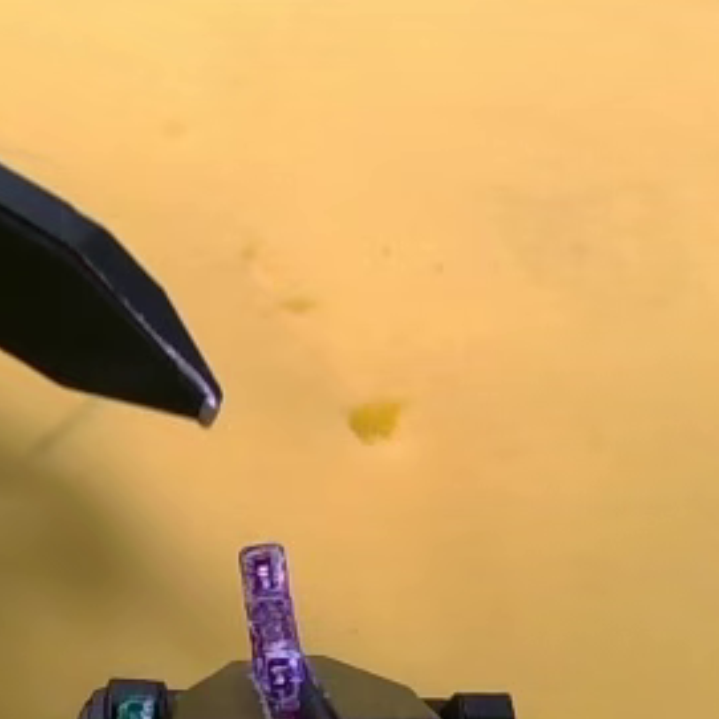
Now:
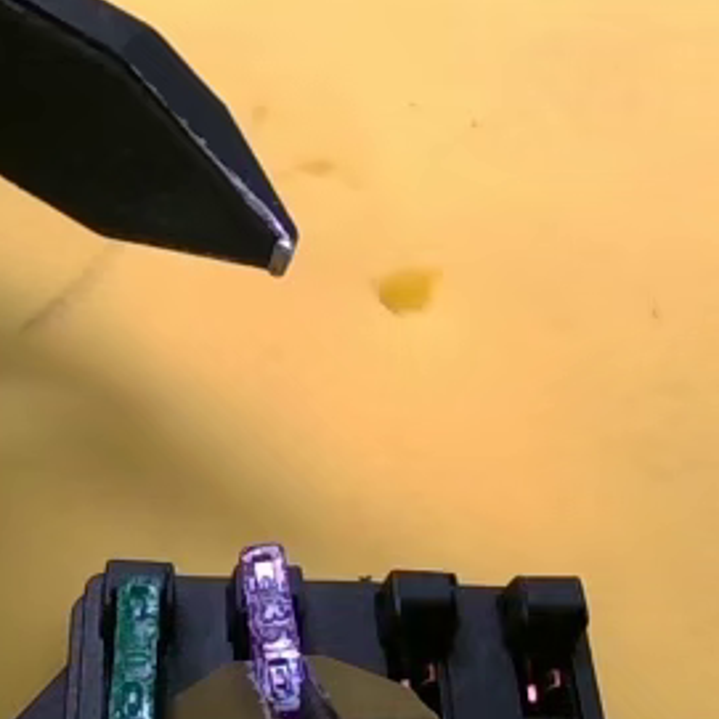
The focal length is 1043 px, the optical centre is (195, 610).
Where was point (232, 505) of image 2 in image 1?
[217, 616]
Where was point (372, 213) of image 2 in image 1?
[346, 348]
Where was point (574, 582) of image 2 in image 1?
[505, 697]
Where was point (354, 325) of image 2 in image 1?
[328, 451]
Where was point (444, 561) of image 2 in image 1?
[405, 671]
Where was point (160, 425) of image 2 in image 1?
[152, 542]
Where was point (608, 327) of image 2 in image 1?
[557, 455]
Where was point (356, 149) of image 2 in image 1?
[332, 289]
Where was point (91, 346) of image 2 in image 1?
[91, 468]
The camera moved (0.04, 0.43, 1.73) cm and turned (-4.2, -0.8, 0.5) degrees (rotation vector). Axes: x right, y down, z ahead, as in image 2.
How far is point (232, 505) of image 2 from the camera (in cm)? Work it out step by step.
Match in image 1: (217, 616)
Lens distortion: small
Corrected for the turn = (217, 616) rotated by (4.2, 0.8, -0.5) degrees = (231, 539)
Shift in y = 539 - 505 = 34 px
Pixels from centre = 539 - 610 = -71 px
Depth = (focal length * move down - pixels from centre * move ahead) / shift = (1043 * 0.43 - (-71) * 1.73) / 34 = (448.49 - (-122.83)) / 34 = 571.32 / 34 = 16.8 cm
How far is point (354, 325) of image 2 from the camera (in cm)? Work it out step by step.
Match in image 1: (328, 451)
Lens distortion: small
Corrected for the turn = (328, 451) rotated by (4.2, 0.8, -0.5) degrees = (343, 370)
Shift in y = 370 - 325 = 45 px
Pixels from centre = 370 - 610 = -240 px
Depth = (focal length * move down - pixels from centre * move ahead) / shift = (1043 * 0.43 - (-240) * 1.73) / 45 = (448.49 - (-415.2)) / 45 = 863.69 / 45 = 19.2 cm
